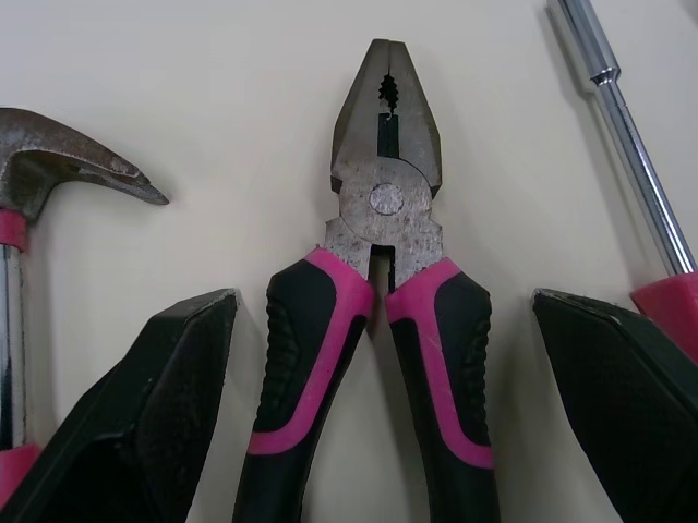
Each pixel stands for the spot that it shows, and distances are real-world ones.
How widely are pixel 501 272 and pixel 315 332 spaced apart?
5.0 centimetres

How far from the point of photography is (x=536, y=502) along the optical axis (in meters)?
0.09

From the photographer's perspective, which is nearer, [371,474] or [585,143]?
[371,474]

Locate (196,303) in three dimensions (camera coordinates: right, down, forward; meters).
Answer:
(-0.029, 0.008, 0.082)

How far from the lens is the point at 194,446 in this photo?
7.3 centimetres

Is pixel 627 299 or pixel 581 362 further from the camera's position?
pixel 627 299

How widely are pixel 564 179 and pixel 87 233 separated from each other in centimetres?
12.1

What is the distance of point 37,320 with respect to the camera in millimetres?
98

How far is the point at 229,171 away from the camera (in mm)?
110

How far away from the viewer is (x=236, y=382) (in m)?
0.10

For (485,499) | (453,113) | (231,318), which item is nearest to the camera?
(485,499)

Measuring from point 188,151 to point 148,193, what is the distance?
16 millimetres

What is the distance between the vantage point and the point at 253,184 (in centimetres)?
10.9

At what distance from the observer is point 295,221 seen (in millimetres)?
108

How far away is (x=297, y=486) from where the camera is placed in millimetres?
75

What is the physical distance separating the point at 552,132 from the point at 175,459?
0.374 ft

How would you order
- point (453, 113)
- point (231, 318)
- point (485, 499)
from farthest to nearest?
point (453, 113), point (231, 318), point (485, 499)

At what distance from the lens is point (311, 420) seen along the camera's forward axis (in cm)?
7.6

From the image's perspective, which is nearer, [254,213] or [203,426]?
[203,426]

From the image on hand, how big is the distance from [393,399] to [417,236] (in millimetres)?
37

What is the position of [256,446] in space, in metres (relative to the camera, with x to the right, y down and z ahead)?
(-0.016, 0.033, 0.075)

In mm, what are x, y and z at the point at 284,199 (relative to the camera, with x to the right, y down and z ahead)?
(-16, -16, 109)

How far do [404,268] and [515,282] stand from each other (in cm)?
3.4
